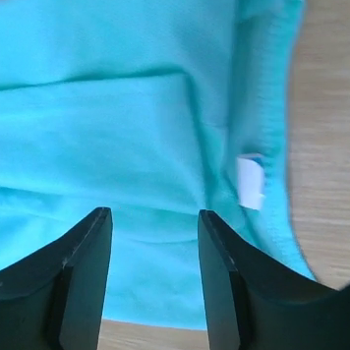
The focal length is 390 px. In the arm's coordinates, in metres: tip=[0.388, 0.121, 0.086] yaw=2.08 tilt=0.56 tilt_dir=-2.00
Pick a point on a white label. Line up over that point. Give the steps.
White label: at (249, 181)
Going straight down, the gripper lands at: (194, 159)
Error right in the image ≈ 0.027 m
Error up in the image ≈ -0.011 m
Image right, in the arm's axes = (cos(yaw), sin(yaw)) = (cos(2.08), sin(2.08)) = (-0.487, 0.873)
Image up, in the arm's axes = (-sin(yaw), cos(yaw)) = (-0.873, -0.487)
Move = error right × image right + error up × image up = 0.027 × (-0.487, 0.873) + (-0.011) × (-0.873, -0.487) = (-0.004, 0.029) m
Goal = tip + move = (0.388, 0.121) + (-0.004, 0.029) = (0.384, 0.150) m
Distance to move = √((-0.004)² + 0.029²) = 0.029 m
Lined up already (within 0.02 m)? 0.029 ≥ 0.02, so no
